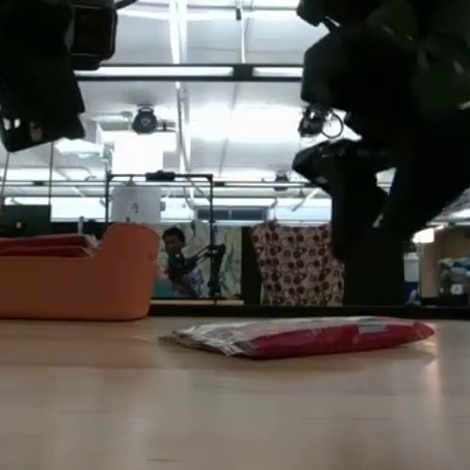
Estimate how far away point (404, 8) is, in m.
0.26
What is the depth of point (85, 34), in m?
0.36
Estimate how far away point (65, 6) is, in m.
0.30
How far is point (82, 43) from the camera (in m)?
0.37
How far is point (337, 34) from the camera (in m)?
0.27
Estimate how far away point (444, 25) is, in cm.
29.5
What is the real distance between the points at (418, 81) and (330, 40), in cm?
6.0
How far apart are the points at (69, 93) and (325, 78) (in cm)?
16.3
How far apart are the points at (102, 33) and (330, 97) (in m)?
0.19
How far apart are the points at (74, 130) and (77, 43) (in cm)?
10.3
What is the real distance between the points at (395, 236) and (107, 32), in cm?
27.1
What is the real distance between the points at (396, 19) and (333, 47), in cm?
3.5
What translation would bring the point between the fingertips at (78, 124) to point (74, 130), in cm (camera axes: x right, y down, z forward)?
-0.5, 0.3, 0.8
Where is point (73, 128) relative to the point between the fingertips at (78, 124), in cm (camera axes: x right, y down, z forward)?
-0.6, 0.0, 0.9
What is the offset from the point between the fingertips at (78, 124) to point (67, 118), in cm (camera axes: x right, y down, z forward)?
-1.1, -0.8, 1.3
